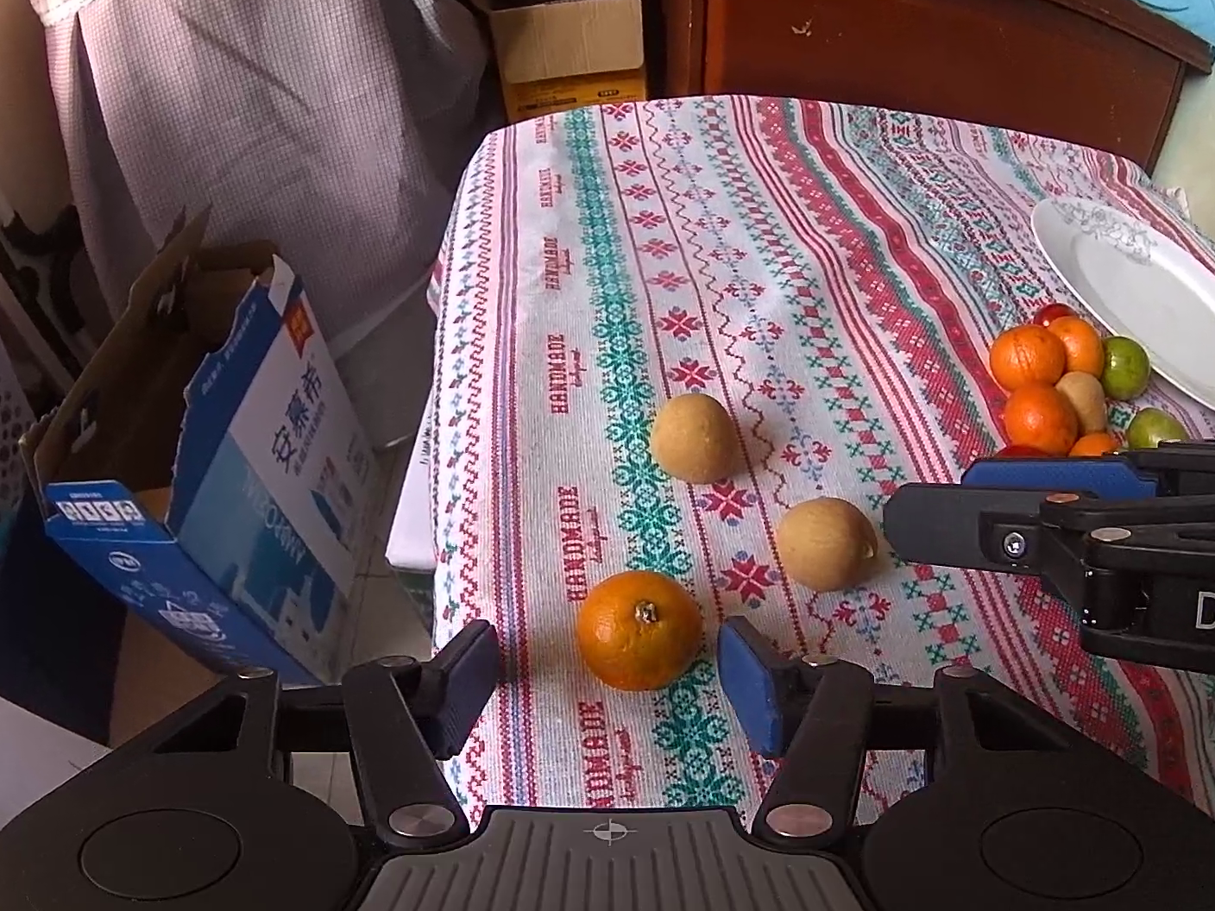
[request] To push the orange at (637, 623) away from the green fruit at (1126, 374), which side of the orange at (637, 623) does my hand go on, right or left, from the camera's view?
[reply] right
[request] If you stood behind the camera looking the way it points, which hand would be on the side of the blue carton at (205, 468): right or left?
[reply] left
[request] Which would take fewer copies to span the length of a table: the orange at (637, 623) or the blue carton at (205, 468)?
[reply] the blue carton
[request] If the orange at (637, 623) got shoved away from the green fruit at (1126, 374), would it move to the right from the camera's view?
[reply] no
[request] If a grasp were aimed at the exact centre of this view, on which side of the gripper would the white plate at (1150, 292) be, left or right?
[reply] right
